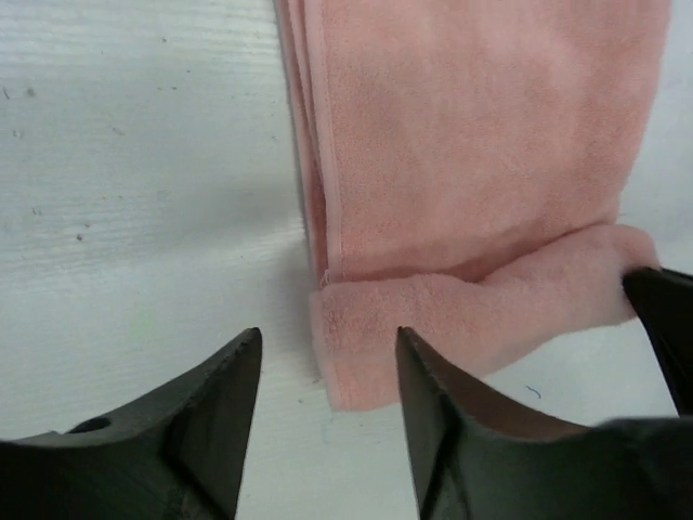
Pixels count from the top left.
Question: Check: the surface at x=348, y=210 nearer than 8cm to camera? Format: JSON
Answer: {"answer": false}

Question: Estimate, in the real 3D scene, the distance from the surface at x=448, y=402 to the surface at x=653, y=257. Use cm. No need to be exact. Format: JSON
Answer: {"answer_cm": 19}

Question: Which of the two, the surface at x=544, y=313 or the surface at x=448, y=402, is further from the camera? Format: JSON
Answer: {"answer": "surface at x=544, y=313"}

Question: Is the surface at x=174, y=83 set back farther from the camera than the surface at x=440, y=492? Format: JSON
Answer: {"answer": true}

Question: Looking at this photo, what's the depth of the surface at x=653, y=257? Use cm. No need to be exact. Format: JSON
Answer: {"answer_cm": 22}

Question: What is the depth value of the surface at x=114, y=80? Use cm. No need to be exact. Format: JSON
Answer: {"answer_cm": 16}

